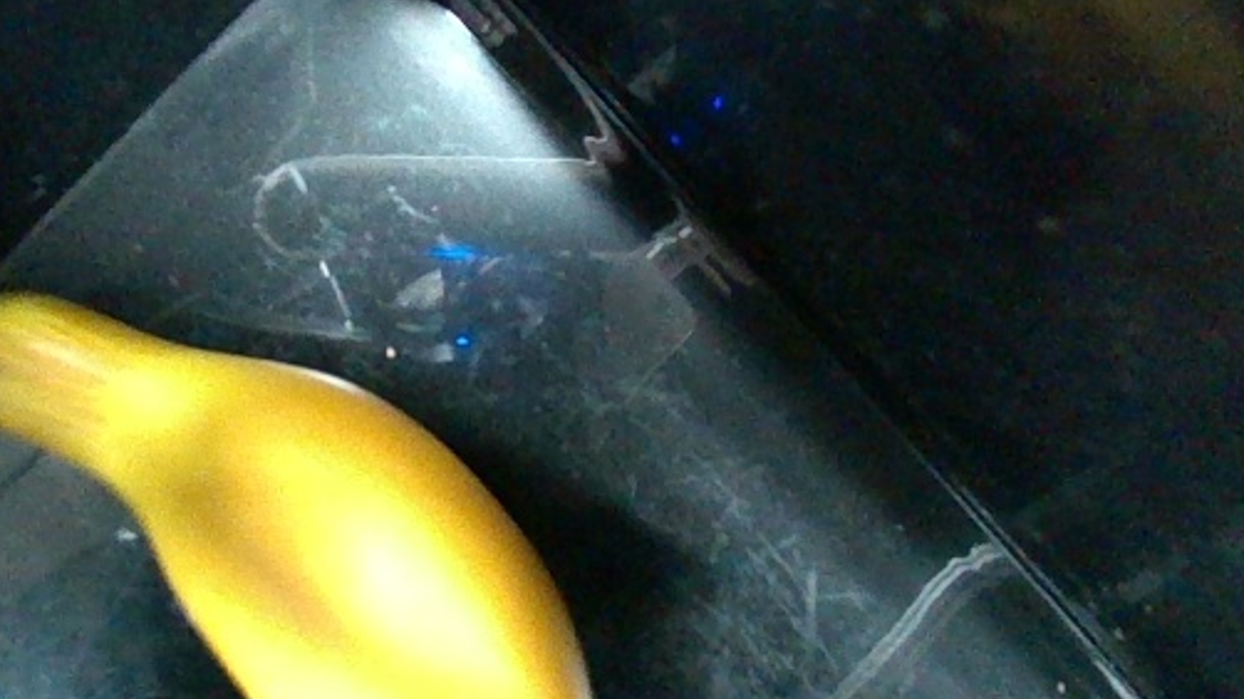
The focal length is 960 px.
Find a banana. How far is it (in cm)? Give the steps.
Pixel: (367, 596)
Endpoints: (227, 669), (477, 482)
Apparent size = sqrt((477 - 227)^2 + (669 - 482)^2) = 312 px
Actual size: about 3.5 cm
Depth = focal length * actual size / apparent size = 960 * 3.5 / 312 = 10.8 cm
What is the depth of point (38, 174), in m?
0.127
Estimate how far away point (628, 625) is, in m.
0.148
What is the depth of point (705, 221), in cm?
13.9
